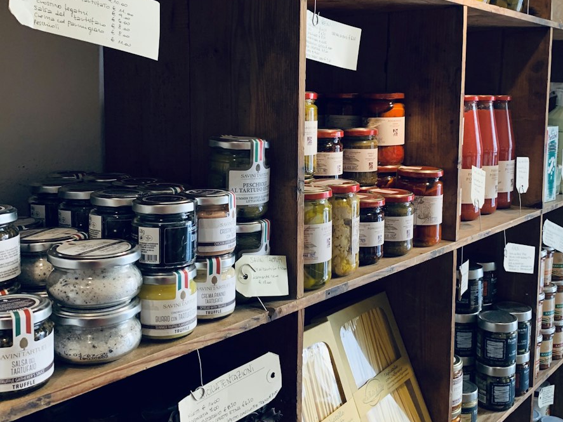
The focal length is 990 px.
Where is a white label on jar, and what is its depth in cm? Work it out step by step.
Pixel: (169, 315)
Edge pixels: (141, 325), (195, 305)
Size in pixels = sqrt((195 - 141)^2 + (325 - 305)^2) = 58 px
Actual size: about 6.8 cm
Depth = focal length * actual size / size in pixels = 990 * 6.8 / 58 = 116.1 cm
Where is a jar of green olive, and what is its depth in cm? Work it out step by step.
Pixel: (317, 235)
Edge pixels: (317, 287), (318, 187)
Size in pixels = sqrt((318 - 317)^2 + (287 - 187)^2) = 100 px
Actual size: about 13.6 cm
Depth = focal length * actual size / size in pixels = 990 * 13.6 / 100 = 134.6 cm
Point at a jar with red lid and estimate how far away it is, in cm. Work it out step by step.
Pixel: (470, 155)
Edge pixels: (468, 221), (470, 94)
Size in pixels = sqrt((470 - 468)^2 + (221 - 94)^2) = 127 px
Actual size: about 23.1 cm
Depth = focal length * actual size / size in pixels = 990 * 23.1 / 127 = 180.1 cm
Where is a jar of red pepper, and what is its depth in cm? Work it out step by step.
Pixel: (424, 201)
Edge pixels: (418, 167), (431, 245)
Size in pixels = sqrt((431 - 418)^2 + (245 - 167)^2) = 79 px
Actual size: about 12.8 cm
Depth = focal length * actual size / size in pixels = 990 * 12.8 / 79 = 160.4 cm
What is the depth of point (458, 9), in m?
1.607
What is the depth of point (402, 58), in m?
1.687
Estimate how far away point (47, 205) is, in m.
1.291
